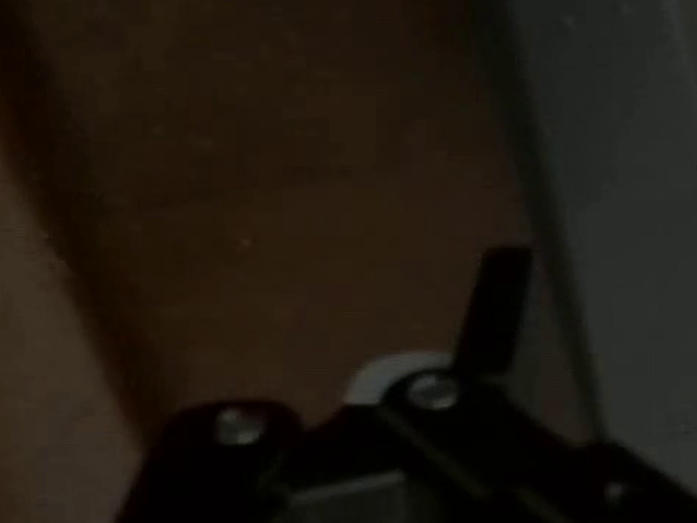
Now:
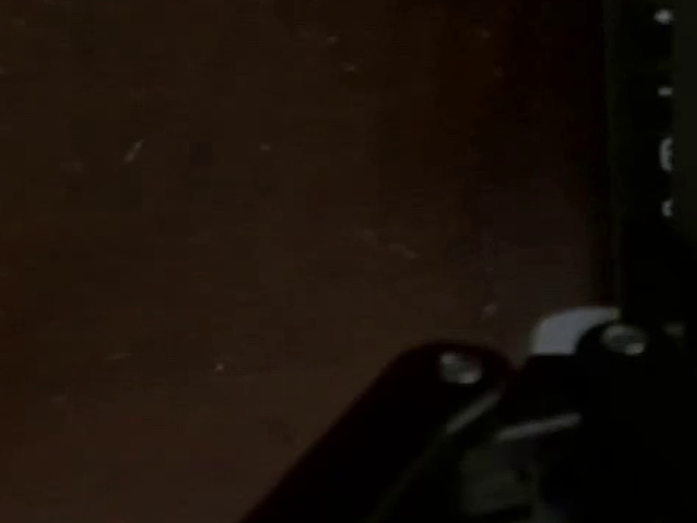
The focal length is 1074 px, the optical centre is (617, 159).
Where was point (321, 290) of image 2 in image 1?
out of view
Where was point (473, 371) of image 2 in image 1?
on the gripper
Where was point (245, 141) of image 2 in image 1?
out of view
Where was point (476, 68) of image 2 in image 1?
out of view
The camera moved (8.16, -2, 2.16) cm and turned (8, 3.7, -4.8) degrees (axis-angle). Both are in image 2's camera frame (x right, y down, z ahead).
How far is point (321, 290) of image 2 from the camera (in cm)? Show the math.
Match in image 1: out of view, so can't triangulate
Estimated depth ≈ 20.4 cm
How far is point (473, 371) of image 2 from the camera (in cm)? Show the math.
Match in image 1: it moves with the camera, so can't triangulate
Estimated depth ≈ 11.7 cm
